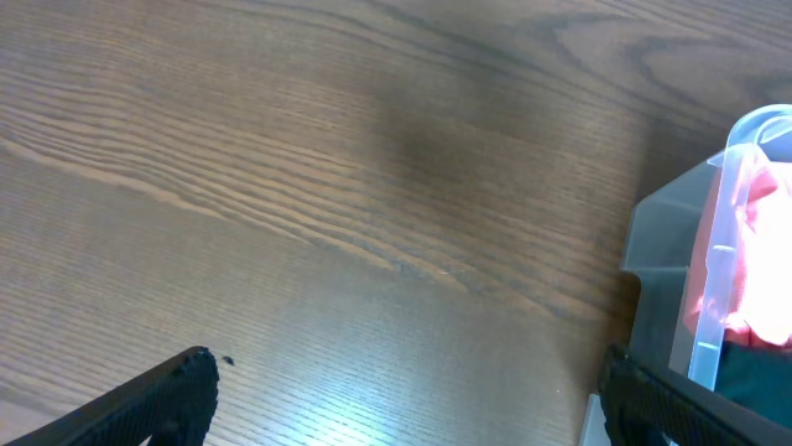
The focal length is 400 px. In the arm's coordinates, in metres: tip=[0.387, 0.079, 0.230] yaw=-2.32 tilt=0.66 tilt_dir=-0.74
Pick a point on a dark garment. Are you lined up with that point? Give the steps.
Dark garment: pixel (755, 371)
Spot straight below the gripper: (396, 322)
Error right in the picture: about 0.174 m
Error up in the picture: about -0.016 m
Picture right, in the arm's axes = (cos(yaw), sin(yaw)) = (cos(-2.32), sin(-2.32)) = (-0.681, -0.732)
Picture up, in the arm's axes = (-sin(yaw), cos(yaw)) = (0.732, -0.681)
Move = error right * picture right + error up * picture up = 0.174 * (-0.681, -0.732) + (-0.016) * (0.732, -0.681) = (-0.130, -0.116) m
Goal = tip + move = (0.387, 0.079) + (-0.130, -0.116) = (0.257, -0.037) m
Distance to move = sqrt((-0.130)^2 + (-0.116)^2) = 0.174 m
Lined up (within 0.02 m)? 0.174 >= 0.02, so no
